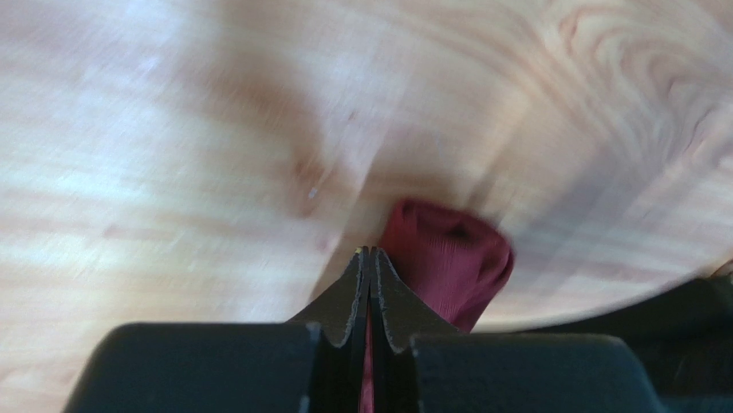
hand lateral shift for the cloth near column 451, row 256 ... Right 34 mm.
